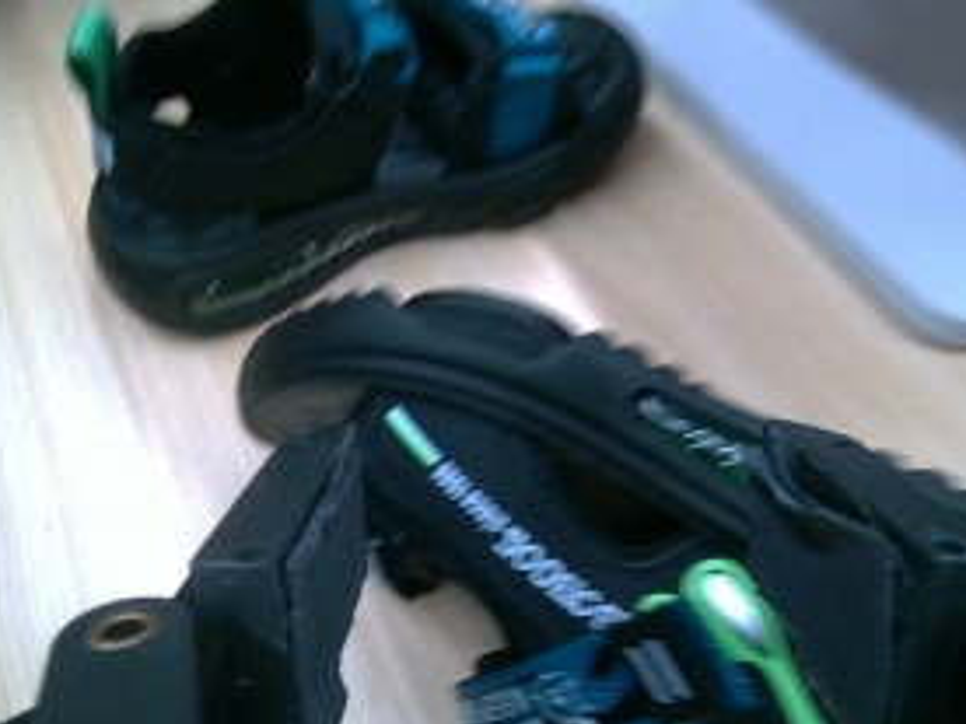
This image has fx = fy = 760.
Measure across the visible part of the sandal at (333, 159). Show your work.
Real size ≈ 16.1 cm
Edges: (102, 172), (619, 144)
Size in the image = √((619 - 102)² + (172 - 144)²) = 518 px
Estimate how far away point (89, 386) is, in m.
0.24
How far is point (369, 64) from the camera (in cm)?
20.0
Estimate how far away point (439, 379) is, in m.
0.14
